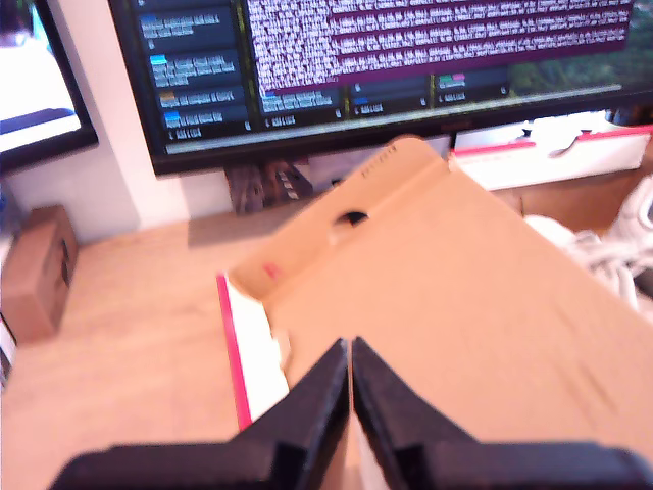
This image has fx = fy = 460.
Next, the distance between the small brown carton at column 40, row 272 and the point at column 335, row 363. Give it in cm. No need to be exact. Number only.
Answer:
36
Next, the distance between the point at column 97, row 69 and the point at column 512, row 56. Give it in cm. No need to be exact. Number only.
Answer:
38
Next, the distance between the point at column 194, row 322 and the point at column 78, row 178. Give it in cm. No need to be exact. Number only.
Answer:
21
Next, the distance between the point at column 52, row 280 and the point at column 385, row 163. Give it in cm. No need to be exact. Number only.
Answer:
30
How far away does the point at column 385, row 163 sit from the point where this was shot? Give it in cm. No need to be exact. Number only.
Answer:
38
